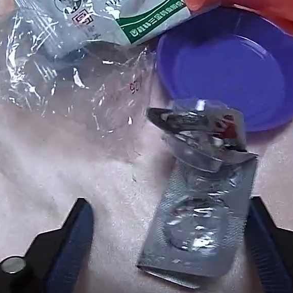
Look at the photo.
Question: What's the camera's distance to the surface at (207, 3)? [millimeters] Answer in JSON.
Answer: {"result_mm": 139}

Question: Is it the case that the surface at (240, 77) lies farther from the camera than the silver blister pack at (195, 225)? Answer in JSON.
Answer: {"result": true}

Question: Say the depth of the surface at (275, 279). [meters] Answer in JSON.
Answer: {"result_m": 0.084}

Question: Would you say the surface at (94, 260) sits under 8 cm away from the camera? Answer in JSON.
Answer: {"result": false}

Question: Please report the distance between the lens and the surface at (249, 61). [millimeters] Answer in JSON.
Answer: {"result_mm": 158}

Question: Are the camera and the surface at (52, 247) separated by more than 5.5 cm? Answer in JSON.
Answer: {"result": true}

